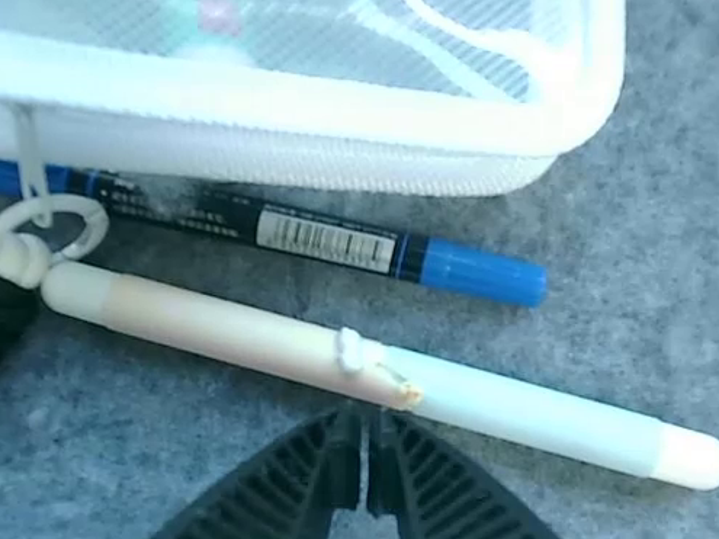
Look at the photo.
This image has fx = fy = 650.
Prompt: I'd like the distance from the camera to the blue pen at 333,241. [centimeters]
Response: roughly 13.5 cm

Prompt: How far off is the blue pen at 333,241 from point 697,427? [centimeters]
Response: roughly 8.6 cm

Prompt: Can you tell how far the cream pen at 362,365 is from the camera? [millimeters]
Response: roughly 126 mm

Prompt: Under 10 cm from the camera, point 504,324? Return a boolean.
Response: false

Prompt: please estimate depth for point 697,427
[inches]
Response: roughly 5.2 in

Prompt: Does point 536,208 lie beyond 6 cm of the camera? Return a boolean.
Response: true

